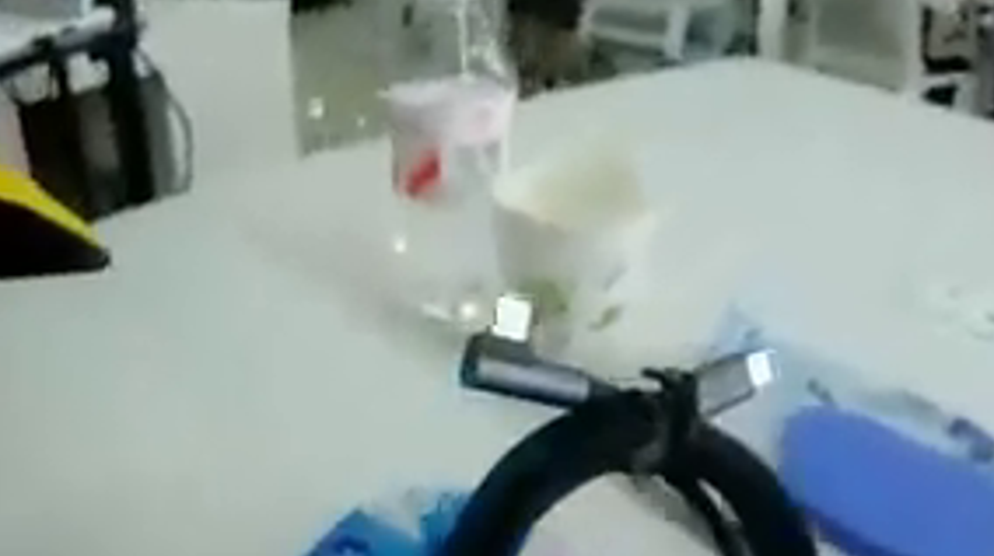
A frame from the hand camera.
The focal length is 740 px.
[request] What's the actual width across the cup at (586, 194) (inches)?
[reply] approximately 2.5 inches
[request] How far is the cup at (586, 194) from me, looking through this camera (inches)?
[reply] approximately 12.7 inches
